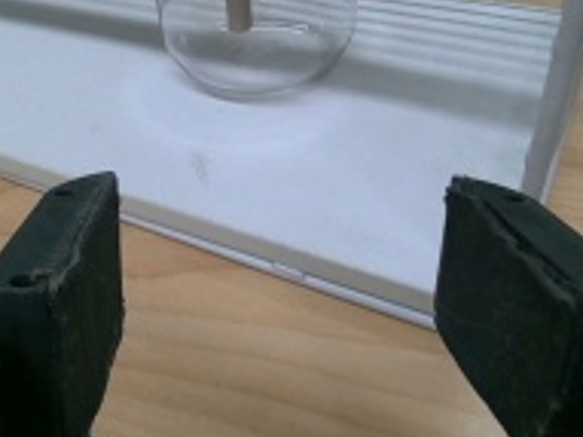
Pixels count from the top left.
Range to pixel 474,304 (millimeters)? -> 97 mm.
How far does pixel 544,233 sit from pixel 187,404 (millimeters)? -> 114 mm.
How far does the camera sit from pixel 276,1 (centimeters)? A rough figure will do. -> 20 cm.
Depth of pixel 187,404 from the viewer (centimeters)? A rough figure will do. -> 17 cm.
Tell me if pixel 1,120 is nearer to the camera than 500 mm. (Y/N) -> Y.
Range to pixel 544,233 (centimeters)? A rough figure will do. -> 9 cm.
